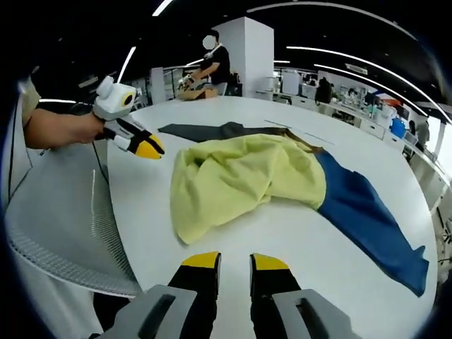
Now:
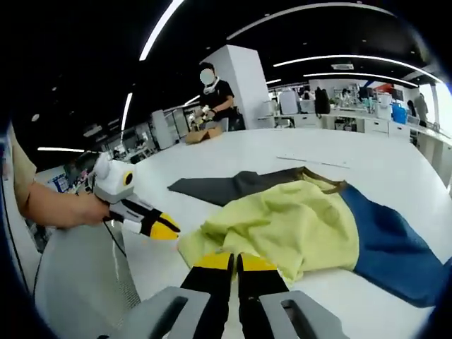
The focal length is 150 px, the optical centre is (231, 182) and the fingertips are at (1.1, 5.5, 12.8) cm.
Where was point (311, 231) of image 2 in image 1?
[282, 168]
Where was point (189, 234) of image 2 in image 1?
[172, 158]
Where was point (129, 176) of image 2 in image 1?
[129, 98]
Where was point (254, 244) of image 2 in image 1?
[229, 170]
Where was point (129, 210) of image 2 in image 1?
[122, 128]
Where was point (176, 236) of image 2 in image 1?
[159, 157]
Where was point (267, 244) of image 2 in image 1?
[240, 166]
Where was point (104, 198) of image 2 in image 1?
[101, 116]
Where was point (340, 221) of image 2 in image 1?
[310, 168]
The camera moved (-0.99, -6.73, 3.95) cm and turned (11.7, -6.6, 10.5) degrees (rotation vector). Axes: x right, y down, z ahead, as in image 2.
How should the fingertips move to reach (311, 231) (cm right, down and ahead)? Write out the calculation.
In image 1: (282, 168)
Lens distortion: too large to triangulate
Depth by eye ≈ 19.6 cm
Right of the camera ≈ 12.1 cm
Down from the camera ≈ 7.4 cm
Offset = (right, down, depth) - fingertips = (12.1, 7.4, 19.6) - (1.1, 5.5, 12.8) = (11.0, 1.9, 6.8) cm
Between the fingers? no
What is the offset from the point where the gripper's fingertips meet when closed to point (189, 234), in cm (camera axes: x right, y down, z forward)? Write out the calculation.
In image 1: (172, 158)
Lens distortion: too large to triangulate
Depth by eye ≈ 26.2 cm
Right of the camera ≈ -7.9 cm
Down from the camera ≈ 9.7 cm
Offset = (right, down, depth) - fingertips = (-7.9, 9.7, 26.2) - (1.1, 5.5, 12.8) = (-9.0, 4.2, 13.4) cm
Between the fingers? no
